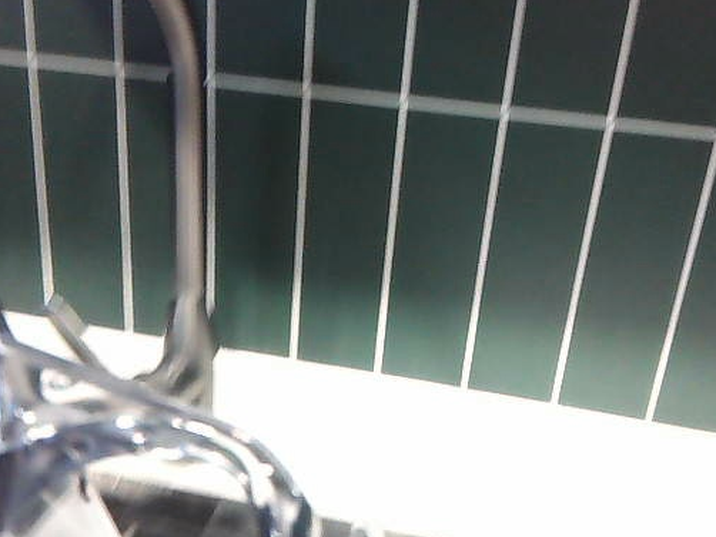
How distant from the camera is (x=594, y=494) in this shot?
0.52 meters

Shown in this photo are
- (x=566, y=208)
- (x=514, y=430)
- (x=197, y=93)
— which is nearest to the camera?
(x=197, y=93)

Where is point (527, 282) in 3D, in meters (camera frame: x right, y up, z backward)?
(0.137, -0.012, -0.519)

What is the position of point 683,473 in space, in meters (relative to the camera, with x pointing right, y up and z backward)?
(0.270, -0.170, -0.521)

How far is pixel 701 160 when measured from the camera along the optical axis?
0.47 m

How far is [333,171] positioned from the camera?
1.733 ft

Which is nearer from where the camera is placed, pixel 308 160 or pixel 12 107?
pixel 308 160

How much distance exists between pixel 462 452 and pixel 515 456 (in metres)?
0.04

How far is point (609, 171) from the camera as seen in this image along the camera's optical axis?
481mm

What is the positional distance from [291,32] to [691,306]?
1.229 ft

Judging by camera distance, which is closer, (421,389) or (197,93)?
(197,93)

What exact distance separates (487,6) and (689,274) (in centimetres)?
25.3

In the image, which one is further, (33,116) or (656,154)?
(33,116)

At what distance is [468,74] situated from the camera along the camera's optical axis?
0.48m

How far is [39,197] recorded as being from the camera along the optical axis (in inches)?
23.40

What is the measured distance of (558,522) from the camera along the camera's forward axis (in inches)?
19.15

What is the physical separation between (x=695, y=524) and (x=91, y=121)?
58.9cm

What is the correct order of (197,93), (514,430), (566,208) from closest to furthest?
(197,93) < (566,208) < (514,430)

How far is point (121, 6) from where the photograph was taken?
52.7cm

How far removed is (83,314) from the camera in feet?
2.04

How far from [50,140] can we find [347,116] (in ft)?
0.86

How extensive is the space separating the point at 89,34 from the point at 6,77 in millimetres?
88

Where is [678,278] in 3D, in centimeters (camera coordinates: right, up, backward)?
(24.8, -0.8, -49.2)
